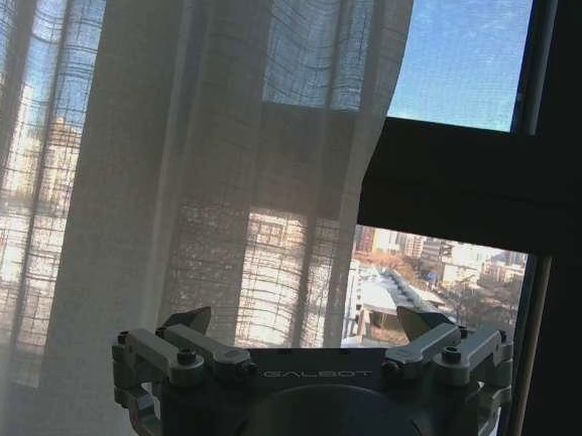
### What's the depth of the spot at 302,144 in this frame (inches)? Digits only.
15.0

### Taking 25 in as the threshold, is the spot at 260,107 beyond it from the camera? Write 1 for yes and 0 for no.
0

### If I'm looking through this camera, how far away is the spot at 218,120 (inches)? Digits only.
15.0

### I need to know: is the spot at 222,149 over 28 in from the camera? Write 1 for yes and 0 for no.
0

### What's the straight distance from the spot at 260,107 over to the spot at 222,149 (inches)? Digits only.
2.2

